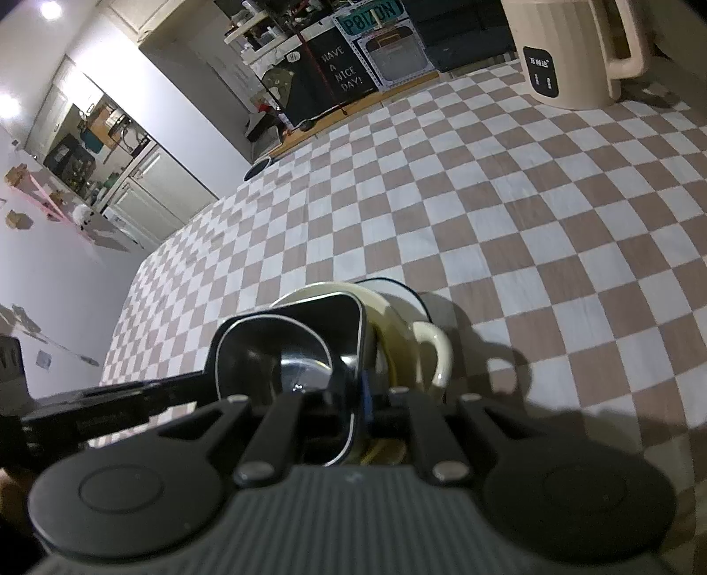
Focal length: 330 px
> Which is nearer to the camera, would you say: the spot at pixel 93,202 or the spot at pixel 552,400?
The spot at pixel 552,400.
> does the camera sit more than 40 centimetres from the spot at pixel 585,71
No.
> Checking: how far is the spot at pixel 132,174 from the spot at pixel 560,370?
258.7 centimetres.
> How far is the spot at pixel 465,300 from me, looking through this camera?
23.0 centimetres.
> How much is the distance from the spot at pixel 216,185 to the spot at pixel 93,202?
148.9 centimetres.
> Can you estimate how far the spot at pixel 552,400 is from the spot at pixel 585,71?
31.6 centimetres.
